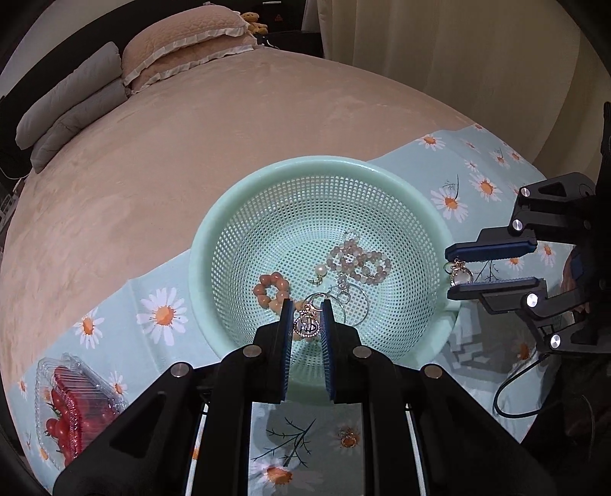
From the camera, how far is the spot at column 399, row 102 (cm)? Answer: 46.0 cm
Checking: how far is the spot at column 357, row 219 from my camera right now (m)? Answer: 0.253 m
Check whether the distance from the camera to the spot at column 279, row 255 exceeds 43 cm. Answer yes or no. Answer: no
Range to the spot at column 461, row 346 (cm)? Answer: 19.1 cm
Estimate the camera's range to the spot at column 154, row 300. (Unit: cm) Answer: 20.8 cm
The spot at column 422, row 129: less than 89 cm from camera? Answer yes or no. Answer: yes
